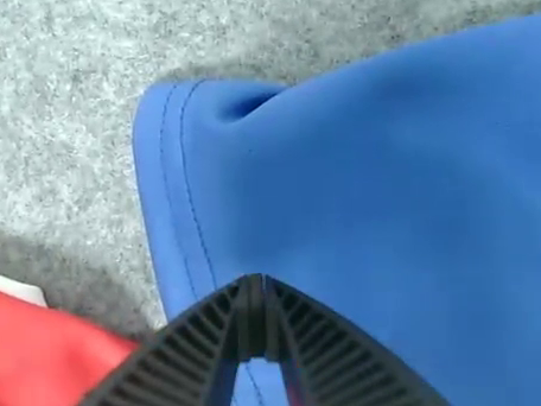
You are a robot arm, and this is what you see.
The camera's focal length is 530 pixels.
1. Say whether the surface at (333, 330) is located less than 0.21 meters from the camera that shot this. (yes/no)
yes
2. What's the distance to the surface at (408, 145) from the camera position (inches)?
Its depth is about 5.4 inches.
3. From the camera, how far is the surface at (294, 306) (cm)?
Approximately 11.1 centimeters.
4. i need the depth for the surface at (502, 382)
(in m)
About 0.141 meters from the camera.
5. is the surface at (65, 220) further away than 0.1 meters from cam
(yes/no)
yes
